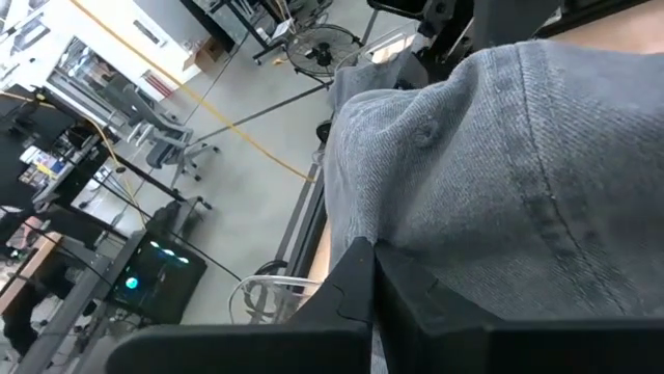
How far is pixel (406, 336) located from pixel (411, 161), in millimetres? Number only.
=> 56
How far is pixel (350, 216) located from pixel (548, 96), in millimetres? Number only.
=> 69
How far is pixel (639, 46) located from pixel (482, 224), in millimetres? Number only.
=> 441
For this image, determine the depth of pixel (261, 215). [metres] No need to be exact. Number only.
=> 2.28
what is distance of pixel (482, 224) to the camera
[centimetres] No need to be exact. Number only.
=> 10
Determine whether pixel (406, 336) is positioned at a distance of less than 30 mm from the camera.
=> No.
